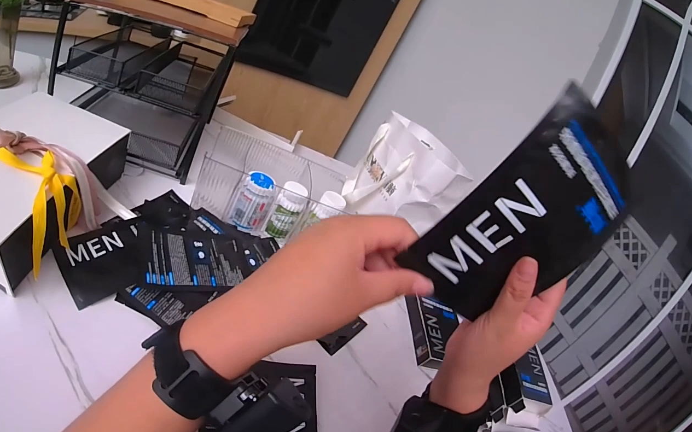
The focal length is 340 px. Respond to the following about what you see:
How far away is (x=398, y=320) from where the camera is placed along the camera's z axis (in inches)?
21.88

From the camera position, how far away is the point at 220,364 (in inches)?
6.07

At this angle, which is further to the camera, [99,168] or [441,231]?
[99,168]

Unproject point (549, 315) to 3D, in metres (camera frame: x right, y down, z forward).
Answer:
(0.147, 0.068, 0.199)

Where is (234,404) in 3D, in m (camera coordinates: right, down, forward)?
(-0.061, 0.111, 0.167)

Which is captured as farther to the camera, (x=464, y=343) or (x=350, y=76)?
(x=350, y=76)

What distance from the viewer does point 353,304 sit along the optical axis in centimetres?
18.1

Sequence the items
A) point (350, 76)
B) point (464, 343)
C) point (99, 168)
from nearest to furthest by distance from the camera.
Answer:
point (464, 343) → point (99, 168) → point (350, 76)

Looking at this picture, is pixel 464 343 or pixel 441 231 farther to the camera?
pixel 464 343

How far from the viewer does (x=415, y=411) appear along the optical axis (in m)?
0.218

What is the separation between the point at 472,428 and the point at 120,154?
1.858 ft

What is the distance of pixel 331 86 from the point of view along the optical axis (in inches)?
66.32

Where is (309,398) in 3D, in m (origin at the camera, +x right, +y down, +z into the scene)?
(-0.034, 0.209, 0.344)

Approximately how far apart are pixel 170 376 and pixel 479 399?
0.227 m

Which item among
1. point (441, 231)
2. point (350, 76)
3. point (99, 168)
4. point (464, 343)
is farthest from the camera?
point (350, 76)

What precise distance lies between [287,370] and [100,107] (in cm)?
65.0

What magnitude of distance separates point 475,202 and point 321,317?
105 millimetres

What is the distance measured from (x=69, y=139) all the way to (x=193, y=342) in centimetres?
35.9

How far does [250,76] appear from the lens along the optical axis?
4.270ft

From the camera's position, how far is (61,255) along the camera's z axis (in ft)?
0.952

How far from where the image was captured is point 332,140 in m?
1.744

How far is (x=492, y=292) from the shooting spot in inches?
8.23

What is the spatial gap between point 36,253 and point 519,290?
423mm
